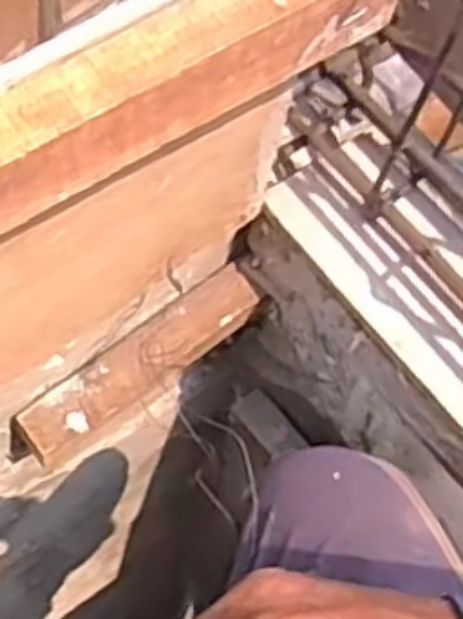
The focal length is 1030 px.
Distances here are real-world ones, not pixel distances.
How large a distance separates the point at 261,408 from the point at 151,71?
66.8cm

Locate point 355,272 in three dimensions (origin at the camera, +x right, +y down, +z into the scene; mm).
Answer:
(91, -27, 780)

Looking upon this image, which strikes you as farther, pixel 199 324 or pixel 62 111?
pixel 199 324

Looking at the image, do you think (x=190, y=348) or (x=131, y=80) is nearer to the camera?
(x=131, y=80)

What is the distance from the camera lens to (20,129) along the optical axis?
466 mm

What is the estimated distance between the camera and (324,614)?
308mm

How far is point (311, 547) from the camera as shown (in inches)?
24.82

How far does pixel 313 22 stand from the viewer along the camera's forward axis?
20.49 inches

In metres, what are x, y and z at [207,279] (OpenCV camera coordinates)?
(-0.021, -0.025, 0.869)

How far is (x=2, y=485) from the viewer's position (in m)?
0.964

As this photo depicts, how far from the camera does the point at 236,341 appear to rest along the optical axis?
1129 mm

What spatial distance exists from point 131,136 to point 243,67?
0.217 feet

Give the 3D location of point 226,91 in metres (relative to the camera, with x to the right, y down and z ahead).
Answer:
(-0.003, -0.109, 0.526)

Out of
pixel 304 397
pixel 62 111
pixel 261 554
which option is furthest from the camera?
pixel 304 397

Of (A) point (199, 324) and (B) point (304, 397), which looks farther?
(B) point (304, 397)

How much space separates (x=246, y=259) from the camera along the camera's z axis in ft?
2.828

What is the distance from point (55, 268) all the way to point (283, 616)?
38.4 centimetres

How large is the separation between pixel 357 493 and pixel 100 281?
22.4cm

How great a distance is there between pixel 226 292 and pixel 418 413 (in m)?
0.199

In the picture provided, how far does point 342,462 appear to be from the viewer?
676 mm

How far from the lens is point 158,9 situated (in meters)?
0.499

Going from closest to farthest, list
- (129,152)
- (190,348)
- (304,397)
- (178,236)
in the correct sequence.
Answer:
(129,152) < (178,236) < (190,348) < (304,397)

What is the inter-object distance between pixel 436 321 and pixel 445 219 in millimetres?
87
